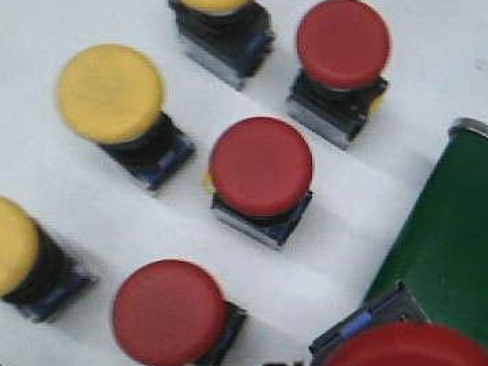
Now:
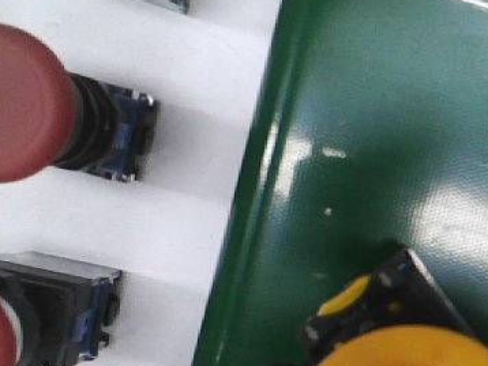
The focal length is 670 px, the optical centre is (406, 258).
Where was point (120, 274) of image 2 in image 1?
[246, 314]
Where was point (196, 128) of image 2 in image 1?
[330, 225]
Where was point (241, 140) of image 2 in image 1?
[359, 240]
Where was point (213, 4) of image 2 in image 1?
[363, 148]
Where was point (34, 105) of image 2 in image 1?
[291, 173]
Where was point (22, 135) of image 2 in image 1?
[278, 189]
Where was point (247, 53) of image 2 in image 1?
[377, 184]
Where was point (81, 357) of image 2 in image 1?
[212, 364]
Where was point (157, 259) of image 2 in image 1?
[275, 309]
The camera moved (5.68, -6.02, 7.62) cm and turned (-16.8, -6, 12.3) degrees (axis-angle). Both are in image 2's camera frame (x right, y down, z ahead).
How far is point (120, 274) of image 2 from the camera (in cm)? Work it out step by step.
Match in image 1: (246, 314)
Lens distortion: small
Without the rotation = (246, 314) rotated by (16.8, 6, -12.3) degrees = (311, 143)
Shift in x = 311 - 120 = 191 px
Pixels from centre = 311 - 406 = -95 px
Depth = (focal length * move right - pixels from centre * move ahead) / shift = (670 * 5.68 - (-95) * 7.62) / 191 = (3805.6 - (-723.9)) / 191 = 4529.5 / 191 = 23.7 cm
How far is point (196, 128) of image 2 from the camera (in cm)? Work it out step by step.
Match in image 1: (330, 225)
Lens distortion: small
Without the rotation = (330, 225) rotated by (16.8, 6, -12.3) degrees = (371, 32)
Shift in x = 371 - 196 = 175 px
Pixels from centre = 371 - 406 = -35 px
Depth = (focal length * move right - pixels from centre * move ahead) / shift = (670 * 5.68 - (-35) * 7.62) / 175 = (3805.6 - (-266.7)) / 175 = 4072.3 / 175 = 23.3 cm
